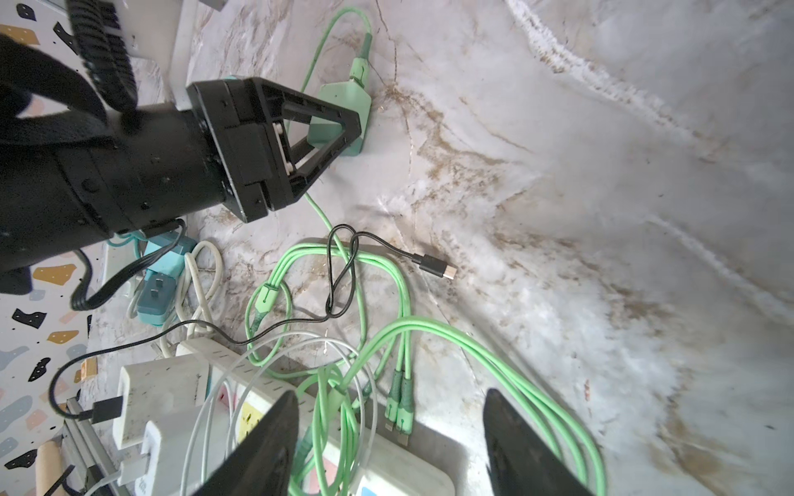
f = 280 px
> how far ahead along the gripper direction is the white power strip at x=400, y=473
2.7 cm
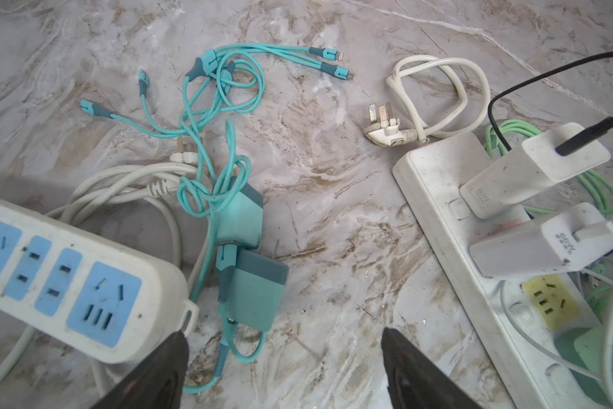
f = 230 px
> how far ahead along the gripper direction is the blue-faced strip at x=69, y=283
3.5 cm
